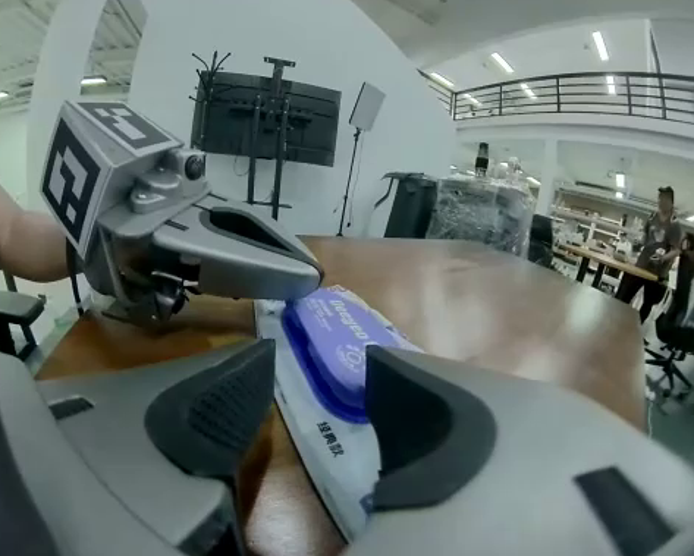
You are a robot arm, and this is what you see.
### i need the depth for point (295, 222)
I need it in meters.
2.13

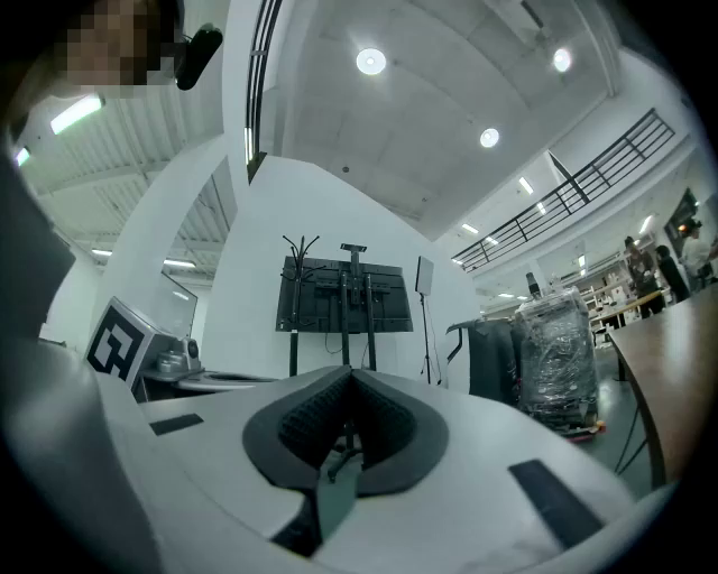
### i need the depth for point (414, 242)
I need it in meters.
2.56

